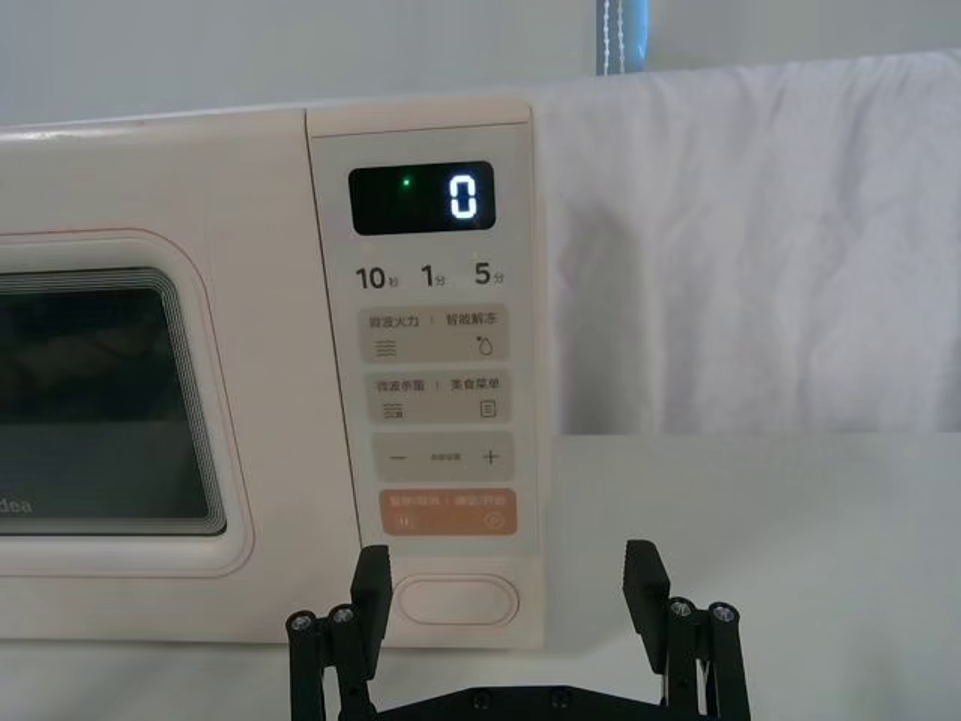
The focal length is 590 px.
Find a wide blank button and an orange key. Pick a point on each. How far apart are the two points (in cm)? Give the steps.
Wide blank button: pixel (457, 600), depth ≈ 27.0 cm
Orange key: pixel (448, 512), depth ≈ 25.5 cm
Offset in the image plane ≈ 4.4 cm
Depth offset = 27.0 - 25.5 = 1.5 cm
Distance = √(offset in the image plane² + depth offset²) = √(4.4² + 1.5²) = 4.6 cm
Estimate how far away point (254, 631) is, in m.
0.287
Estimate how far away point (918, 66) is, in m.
0.482
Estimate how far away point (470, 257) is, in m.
0.219
